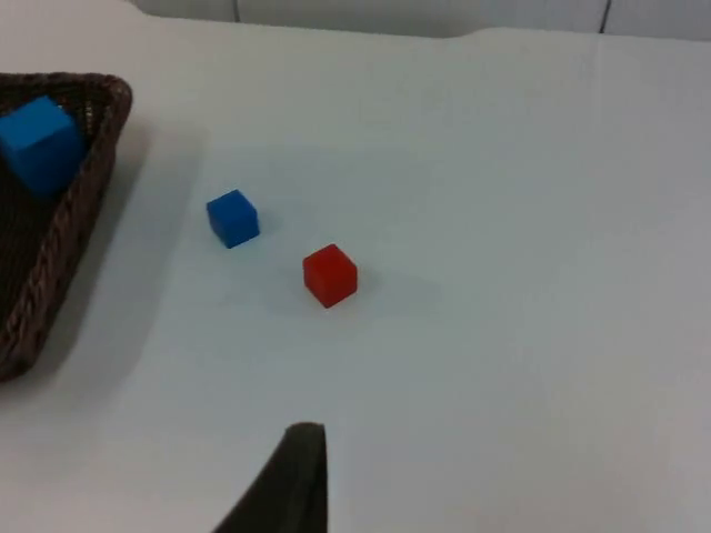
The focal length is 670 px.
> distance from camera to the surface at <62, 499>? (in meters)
I'd estimate 0.408m.
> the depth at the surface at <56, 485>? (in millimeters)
Roughly 413mm from the viewpoint.
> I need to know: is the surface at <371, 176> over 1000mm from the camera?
No.
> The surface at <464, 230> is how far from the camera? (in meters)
Roughly 0.534m.
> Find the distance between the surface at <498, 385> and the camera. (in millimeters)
About 442mm from the camera.
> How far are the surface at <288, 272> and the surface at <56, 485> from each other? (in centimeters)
Approximately 21.1cm.
